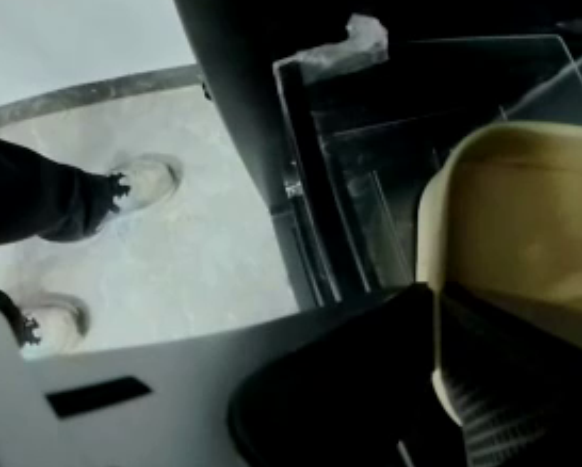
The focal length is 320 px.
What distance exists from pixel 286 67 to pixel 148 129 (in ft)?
2.372

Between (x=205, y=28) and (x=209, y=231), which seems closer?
(x=205, y=28)

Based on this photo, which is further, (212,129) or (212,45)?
(212,129)

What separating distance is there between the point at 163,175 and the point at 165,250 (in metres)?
0.157

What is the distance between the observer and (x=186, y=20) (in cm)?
11.9

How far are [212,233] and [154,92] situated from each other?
0.361 m

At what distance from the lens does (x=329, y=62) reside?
151 millimetres

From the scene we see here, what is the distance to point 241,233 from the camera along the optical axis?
2.497ft

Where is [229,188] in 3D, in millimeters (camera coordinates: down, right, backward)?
(-96, -139, -768)

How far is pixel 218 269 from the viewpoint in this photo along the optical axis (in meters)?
0.759

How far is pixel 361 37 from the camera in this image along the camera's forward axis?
0.138 metres

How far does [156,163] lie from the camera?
752mm

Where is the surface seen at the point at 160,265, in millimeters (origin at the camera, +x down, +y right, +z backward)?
(75, -281, -763)

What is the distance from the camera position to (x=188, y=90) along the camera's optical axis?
776 millimetres

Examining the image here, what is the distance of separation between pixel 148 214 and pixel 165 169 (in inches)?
4.15

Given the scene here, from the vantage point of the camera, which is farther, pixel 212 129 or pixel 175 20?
pixel 212 129

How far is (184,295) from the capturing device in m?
0.760
